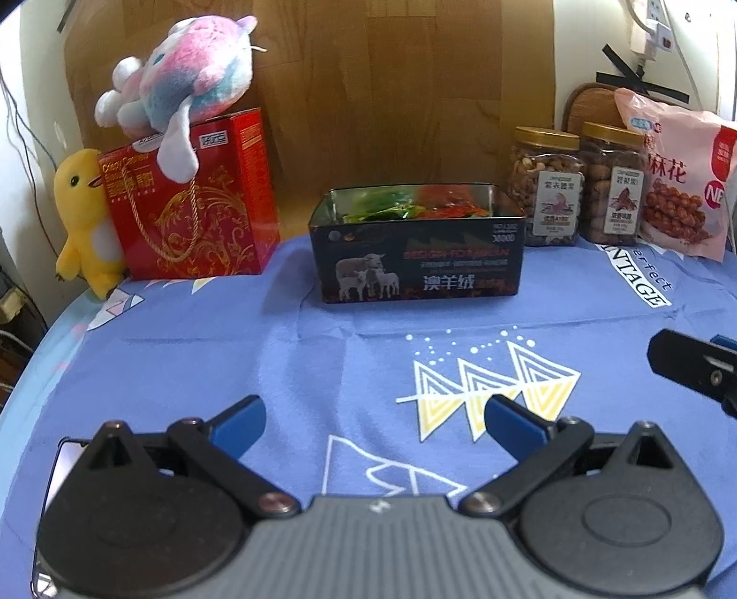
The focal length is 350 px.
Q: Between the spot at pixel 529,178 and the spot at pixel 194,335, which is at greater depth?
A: The spot at pixel 529,178.
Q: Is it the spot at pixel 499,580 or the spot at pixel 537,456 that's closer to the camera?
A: The spot at pixel 499,580.
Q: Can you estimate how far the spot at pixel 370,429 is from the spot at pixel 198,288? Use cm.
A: Approximately 27.8 cm.
